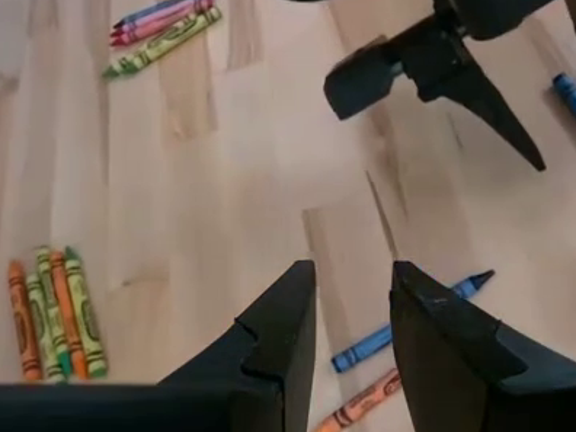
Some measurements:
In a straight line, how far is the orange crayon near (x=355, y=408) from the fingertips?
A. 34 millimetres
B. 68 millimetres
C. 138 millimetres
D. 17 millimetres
C

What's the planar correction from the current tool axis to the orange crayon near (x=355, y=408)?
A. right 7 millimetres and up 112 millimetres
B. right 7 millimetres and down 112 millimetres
B

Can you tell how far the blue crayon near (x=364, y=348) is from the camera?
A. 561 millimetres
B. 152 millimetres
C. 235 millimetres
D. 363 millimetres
C

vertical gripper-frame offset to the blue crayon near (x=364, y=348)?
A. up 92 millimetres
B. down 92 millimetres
B

